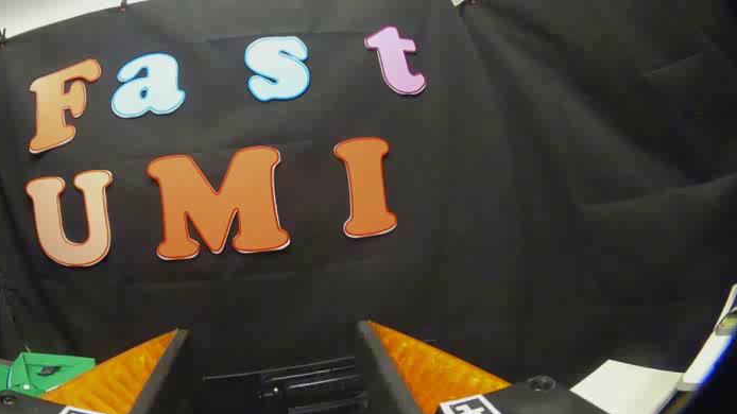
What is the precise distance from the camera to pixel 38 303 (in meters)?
0.691

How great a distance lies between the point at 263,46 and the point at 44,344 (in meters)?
1.466

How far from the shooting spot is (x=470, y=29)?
1304 millimetres

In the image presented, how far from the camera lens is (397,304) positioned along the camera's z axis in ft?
3.712

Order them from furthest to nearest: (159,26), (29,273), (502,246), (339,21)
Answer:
(502,246) → (339,21) → (159,26) → (29,273)

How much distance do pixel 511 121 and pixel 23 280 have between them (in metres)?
1.933

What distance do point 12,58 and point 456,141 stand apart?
1781mm

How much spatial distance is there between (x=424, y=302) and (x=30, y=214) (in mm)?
1397

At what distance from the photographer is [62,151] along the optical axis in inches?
29.24

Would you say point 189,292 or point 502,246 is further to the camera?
point 502,246

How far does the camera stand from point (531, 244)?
1.260m

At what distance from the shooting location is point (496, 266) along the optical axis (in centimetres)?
127.8

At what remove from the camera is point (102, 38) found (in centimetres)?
78.6

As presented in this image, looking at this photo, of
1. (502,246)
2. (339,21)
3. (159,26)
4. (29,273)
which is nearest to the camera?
(29,273)

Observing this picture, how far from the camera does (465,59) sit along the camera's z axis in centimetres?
128.3

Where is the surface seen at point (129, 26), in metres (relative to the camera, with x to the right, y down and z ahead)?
(-0.800, -0.751, 0.824)

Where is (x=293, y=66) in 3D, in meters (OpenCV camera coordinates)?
(-0.226, -0.536, 1.030)

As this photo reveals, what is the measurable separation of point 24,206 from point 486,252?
166.3 cm

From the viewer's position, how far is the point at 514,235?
131.1 centimetres

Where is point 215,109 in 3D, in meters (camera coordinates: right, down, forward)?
(-0.460, -0.345, 0.936)

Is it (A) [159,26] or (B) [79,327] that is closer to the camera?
(B) [79,327]

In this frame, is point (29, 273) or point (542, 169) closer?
point (29, 273)

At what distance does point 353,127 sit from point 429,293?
704mm
